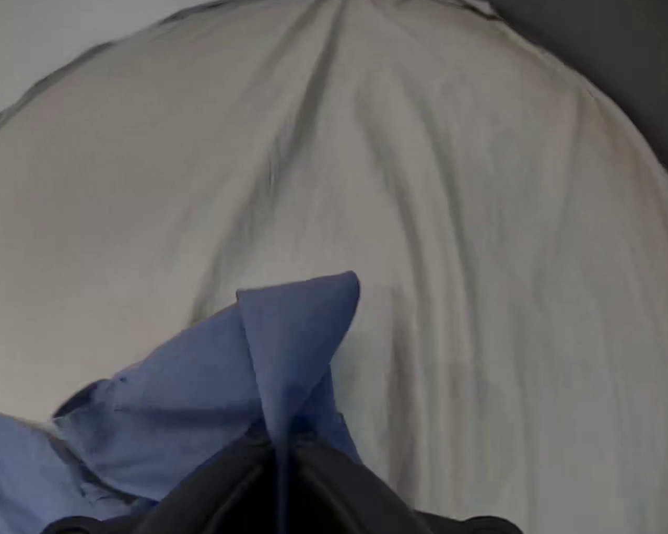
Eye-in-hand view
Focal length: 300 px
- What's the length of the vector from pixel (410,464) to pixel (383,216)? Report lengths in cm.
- 14.0 cm
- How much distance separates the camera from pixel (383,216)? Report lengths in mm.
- 186 mm
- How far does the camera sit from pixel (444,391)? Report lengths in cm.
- 13.5 cm
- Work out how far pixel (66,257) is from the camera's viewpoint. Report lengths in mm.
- 175 mm
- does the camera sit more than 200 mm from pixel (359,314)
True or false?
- False
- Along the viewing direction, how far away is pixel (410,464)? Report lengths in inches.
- 4.6 in
